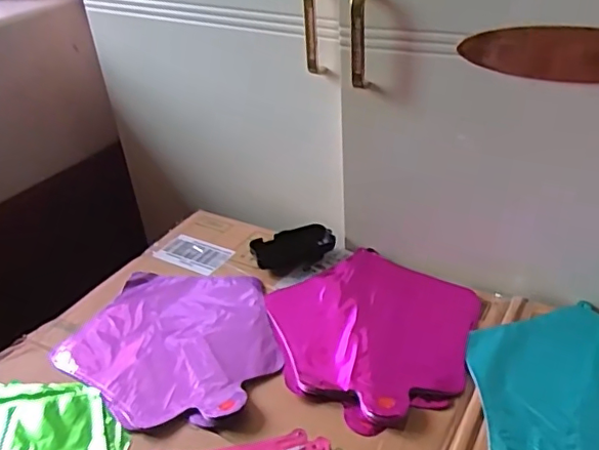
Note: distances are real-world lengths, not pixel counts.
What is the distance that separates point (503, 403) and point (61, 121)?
1014mm

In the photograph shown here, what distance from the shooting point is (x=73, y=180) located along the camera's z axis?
1.101m

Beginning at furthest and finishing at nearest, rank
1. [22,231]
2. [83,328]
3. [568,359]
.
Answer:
[22,231]
[83,328]
[568,359]

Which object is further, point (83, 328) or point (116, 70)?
point (116, 70)

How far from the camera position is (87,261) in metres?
1.114

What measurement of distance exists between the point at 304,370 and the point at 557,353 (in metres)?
0.264

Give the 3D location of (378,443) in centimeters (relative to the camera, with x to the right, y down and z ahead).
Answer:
(7.2, 20.1, 51.9)

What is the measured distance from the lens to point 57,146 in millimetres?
1204

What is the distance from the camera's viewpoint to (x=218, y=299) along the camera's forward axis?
695 millimetres

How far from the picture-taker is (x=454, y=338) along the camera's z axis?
62.1 cm

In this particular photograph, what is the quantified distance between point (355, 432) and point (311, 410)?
0.048 metres

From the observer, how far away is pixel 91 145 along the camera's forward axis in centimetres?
125.8

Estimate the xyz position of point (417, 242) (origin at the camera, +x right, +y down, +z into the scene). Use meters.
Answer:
(0.152, 0.024, 0.745)

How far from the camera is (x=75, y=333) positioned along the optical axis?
668mm

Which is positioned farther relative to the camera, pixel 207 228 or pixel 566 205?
pixel 207 228

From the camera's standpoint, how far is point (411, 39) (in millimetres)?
617

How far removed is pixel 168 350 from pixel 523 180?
46.0 centimetres

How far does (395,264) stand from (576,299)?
0.702 feet

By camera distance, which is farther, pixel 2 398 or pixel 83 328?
pixel 83 328

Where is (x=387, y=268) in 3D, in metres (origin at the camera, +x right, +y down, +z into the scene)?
(0.113, 0.056, 0.738)

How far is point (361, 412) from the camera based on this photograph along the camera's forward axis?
54.3 cm

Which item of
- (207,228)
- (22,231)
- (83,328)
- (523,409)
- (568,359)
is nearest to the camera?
(523,409)

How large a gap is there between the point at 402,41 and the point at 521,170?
0.217 metres
